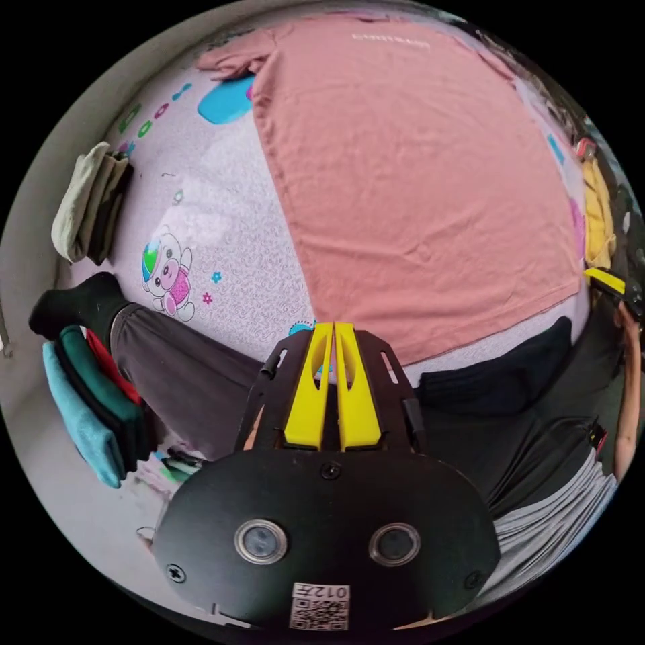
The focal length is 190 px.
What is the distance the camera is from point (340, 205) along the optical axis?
0.185m

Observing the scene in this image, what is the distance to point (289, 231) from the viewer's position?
198 millimetres

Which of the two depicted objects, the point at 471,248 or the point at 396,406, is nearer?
the point at 396,406

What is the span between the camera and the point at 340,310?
0.736ft

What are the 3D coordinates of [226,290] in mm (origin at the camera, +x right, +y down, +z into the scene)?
(-130, -48, 223)

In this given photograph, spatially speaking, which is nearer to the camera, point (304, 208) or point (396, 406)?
point (396, 406)

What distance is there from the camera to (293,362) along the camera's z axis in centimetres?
9.2

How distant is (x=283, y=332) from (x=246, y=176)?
0.673ft

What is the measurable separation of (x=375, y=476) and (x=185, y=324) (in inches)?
12.14

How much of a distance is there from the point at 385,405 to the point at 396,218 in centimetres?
20.0

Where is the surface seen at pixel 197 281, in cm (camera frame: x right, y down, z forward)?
(-17.8, -6.3, 22.1)

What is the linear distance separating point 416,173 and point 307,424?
26.4 centimetres

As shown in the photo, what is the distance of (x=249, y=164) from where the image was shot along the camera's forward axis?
0.558ft

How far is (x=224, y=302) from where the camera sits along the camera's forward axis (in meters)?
0.228

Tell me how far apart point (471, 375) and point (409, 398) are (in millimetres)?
223

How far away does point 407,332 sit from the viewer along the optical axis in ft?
0.741

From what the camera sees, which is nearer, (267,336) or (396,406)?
(396,406)

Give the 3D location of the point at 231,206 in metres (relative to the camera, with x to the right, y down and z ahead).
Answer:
(-0.119, -0.150, 0.189)

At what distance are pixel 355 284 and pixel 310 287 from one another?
52 millimetres

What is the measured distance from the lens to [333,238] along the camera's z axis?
7.79 inches

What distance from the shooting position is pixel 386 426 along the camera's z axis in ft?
0.209
